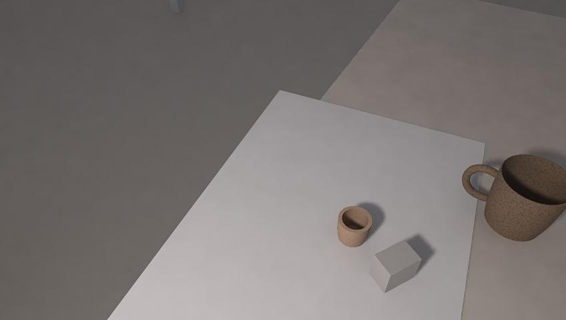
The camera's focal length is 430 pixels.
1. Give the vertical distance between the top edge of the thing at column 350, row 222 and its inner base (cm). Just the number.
3.1
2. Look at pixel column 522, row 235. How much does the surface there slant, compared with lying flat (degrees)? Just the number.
81
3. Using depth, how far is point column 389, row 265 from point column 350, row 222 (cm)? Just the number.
9.2
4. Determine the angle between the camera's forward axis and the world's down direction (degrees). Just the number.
45
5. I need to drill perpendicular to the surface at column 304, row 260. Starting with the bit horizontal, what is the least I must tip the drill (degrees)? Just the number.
90
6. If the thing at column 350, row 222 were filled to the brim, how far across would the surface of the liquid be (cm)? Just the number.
3.2
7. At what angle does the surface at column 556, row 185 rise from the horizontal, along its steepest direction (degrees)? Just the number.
88
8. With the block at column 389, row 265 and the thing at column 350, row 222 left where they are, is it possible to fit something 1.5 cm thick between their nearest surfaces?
yes
